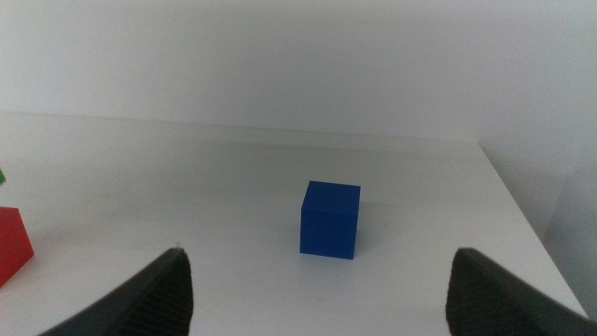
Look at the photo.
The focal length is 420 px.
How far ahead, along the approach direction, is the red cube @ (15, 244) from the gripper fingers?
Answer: 206 millimetres
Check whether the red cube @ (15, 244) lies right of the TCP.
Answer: no
